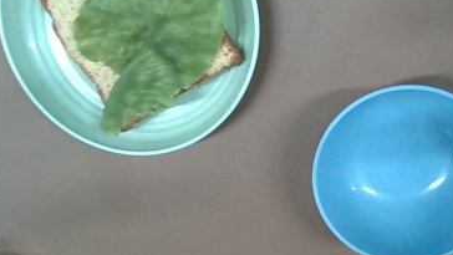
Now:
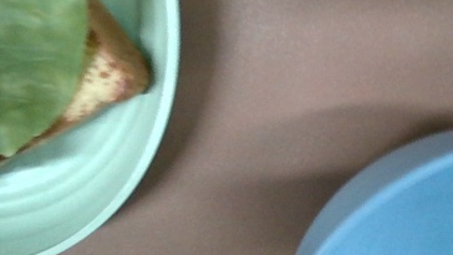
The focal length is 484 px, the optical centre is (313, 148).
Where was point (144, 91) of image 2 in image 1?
[239, 64]
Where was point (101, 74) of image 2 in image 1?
[224, 54]
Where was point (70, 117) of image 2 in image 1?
[209, 73]
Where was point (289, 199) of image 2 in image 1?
[305, 119]
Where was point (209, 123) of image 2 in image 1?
[267, 81]
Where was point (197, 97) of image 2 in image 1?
[261, 68]
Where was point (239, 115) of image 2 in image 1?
[281, 76]
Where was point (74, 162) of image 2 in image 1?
[201, 101]
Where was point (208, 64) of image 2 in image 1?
[267, 52]
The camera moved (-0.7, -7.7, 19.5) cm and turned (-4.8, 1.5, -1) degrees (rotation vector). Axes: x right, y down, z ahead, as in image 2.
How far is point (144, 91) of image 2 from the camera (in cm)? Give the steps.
Same point in image 1: (239, 64)
Lens distortion: small
With the camera's turn undone = (239, 64) rotated by (4.8, -1.5, 1) degrees = (226, 20)
Disparity in x = 226 − 144 = 82 px
Pixels from centre = 226 − 313 = -87 px
Depth = (focal length × move right − pixels from centre × move ahead) / disparity = (484 × (-0.7) − (-87) × 19.5) / 82 = (-338.8 − (-1696.5)) / 82 = 1357.7 / 82 = 16.6 cm
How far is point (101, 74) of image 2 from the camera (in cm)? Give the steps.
Same point in image 1: (224, 54)
Lens distortion: small
With the camera's turn undone = (224, 54) rotated by (4.8, -1.5, 1) degrees = (211, 9)
Disparity in x = 211 − 101 = 110 px
Pixels from centre = 211 − 313 = -102 px
Depth = (focal length × move right − pixels from centre × move ahead) / disparity = (484 × (-0.7) − (-102) × 19.5) / 110 = (-338.8 − (-1989)) / 110 = 1650.2 / 110 = 15.0 cm
